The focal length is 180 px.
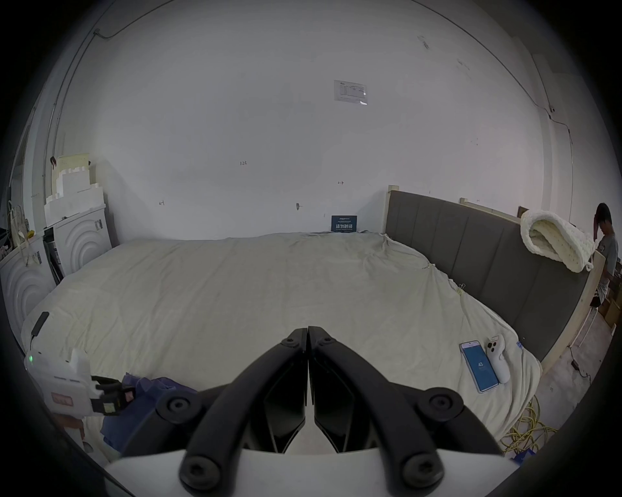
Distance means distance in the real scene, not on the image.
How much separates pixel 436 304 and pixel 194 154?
1.457m

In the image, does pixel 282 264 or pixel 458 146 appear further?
pixel 458 146

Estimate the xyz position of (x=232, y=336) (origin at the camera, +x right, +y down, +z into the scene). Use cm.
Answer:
(-19.4, 21.3, 39.1)

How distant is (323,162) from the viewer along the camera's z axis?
1.067m

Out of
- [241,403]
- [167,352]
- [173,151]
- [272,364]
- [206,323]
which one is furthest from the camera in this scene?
[173,151]

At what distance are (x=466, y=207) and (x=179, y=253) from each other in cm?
134.1

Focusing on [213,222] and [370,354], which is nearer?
[370,354]

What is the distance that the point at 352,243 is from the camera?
0.978m

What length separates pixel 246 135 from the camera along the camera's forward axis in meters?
0.942

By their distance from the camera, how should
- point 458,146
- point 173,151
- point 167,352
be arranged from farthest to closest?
point 458,146 > point 173,151 > point 167,352

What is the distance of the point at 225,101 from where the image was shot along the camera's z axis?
0.829m

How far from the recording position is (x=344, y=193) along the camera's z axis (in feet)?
3.789

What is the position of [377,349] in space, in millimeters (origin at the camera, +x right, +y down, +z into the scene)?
(151, 231, 364)

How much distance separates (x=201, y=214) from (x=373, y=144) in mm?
1233

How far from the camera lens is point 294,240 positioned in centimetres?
103.9

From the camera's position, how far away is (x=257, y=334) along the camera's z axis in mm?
407

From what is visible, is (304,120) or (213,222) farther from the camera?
(213,222)

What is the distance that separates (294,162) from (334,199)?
0.343 meters

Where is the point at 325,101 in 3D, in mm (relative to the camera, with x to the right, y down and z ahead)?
(85, -928, 912)

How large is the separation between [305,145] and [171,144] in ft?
3.003

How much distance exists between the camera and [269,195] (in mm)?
1102

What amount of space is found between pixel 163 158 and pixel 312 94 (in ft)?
3.538

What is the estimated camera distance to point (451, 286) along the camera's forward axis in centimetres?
51.6
